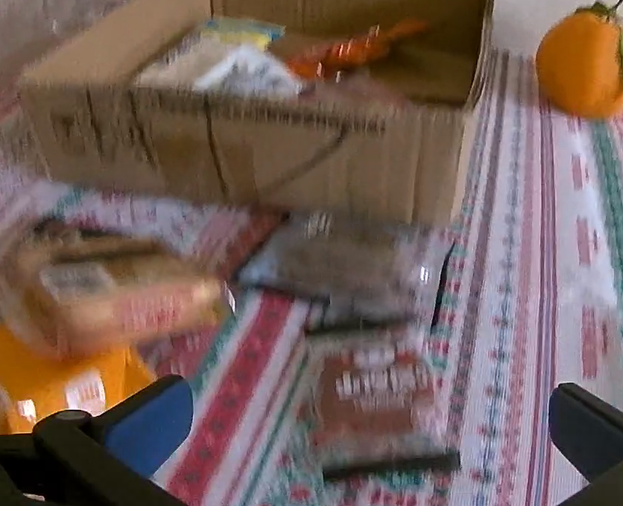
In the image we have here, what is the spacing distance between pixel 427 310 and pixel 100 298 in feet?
0.425

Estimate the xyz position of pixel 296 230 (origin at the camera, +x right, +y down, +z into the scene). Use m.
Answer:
(-0.007, -0.010, 0.262)

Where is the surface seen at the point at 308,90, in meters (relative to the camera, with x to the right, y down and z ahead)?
(-0.003, -0.098, 0.326)

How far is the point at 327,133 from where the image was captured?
0.241 m

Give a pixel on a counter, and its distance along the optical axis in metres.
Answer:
(548,221), 0.281 metres

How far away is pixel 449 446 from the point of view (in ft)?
0.612

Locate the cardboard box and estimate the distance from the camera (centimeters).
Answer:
(258,147), 25.7 centimeters

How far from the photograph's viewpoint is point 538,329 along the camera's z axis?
0.226 m

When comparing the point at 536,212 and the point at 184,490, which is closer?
the point at 184,490

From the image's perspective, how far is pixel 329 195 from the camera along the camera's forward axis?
0.872 feet

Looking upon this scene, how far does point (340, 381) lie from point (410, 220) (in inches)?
3.63

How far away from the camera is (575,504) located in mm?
61

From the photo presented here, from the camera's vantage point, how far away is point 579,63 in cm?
34.3

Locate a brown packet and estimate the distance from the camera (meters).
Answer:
[377, 393], 0.201 meters

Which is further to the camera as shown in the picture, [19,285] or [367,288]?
[367,288]

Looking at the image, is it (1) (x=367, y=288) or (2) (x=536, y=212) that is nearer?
(1) (x=367, y=288)

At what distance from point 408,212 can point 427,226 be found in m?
0.012

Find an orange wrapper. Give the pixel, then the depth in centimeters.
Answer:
(355, 50), 35.3 centimeters

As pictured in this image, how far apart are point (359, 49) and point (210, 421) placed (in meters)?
0.261

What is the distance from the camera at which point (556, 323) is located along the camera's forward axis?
0.227 m

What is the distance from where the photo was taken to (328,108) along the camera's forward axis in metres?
0.232
